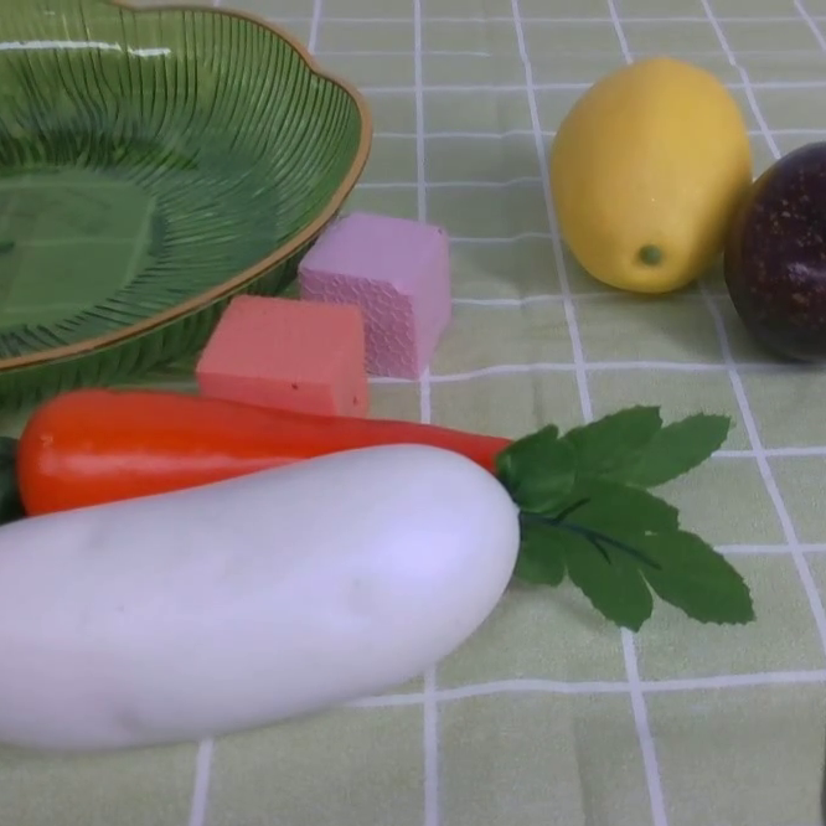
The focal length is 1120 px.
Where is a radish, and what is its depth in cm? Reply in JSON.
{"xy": [180, 615], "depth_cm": 22.3}
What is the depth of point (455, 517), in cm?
24.0
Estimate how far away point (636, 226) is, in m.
0.35
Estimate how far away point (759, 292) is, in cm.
32.9
